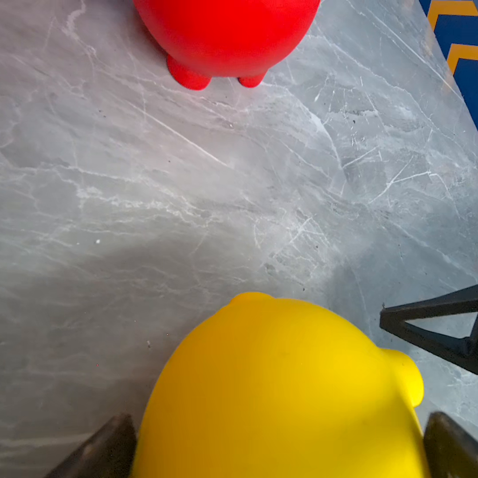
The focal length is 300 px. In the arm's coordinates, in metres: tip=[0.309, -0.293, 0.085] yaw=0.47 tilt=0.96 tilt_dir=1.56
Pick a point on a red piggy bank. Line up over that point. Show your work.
Red piggy bank: pixel (218, 37)
Spot straight below the gripper: (281, 430)
Error right in the image ≈ -0.026 m
Error up in the image ≈ 0.168 m
Image right, in the arm's axes = (cos(yaw), sin(yaw)) = (cos(0.47), sin(0.47)) = (0.892, 0.453)
Image up, in the arm's axes = (-sin(yaw), cos(yaw)) = (-0.453, 0.892)
Move = error right * image right + error up * image up = -0.026 * (0.892, 0.453) + 0.168 * (-0.453, 0.892) = (-0.099, 0.138) m
Goal = tip + move = (0.309, -0.293) + (-0.099, 0.138) = (0.210, -0.155) m
Distance to move = sqrt((-0.099)^2 + 0.138^2) = 0.170 m
Lined up before the move (within 0.02 m)? 0.170 >= 0.02, so no
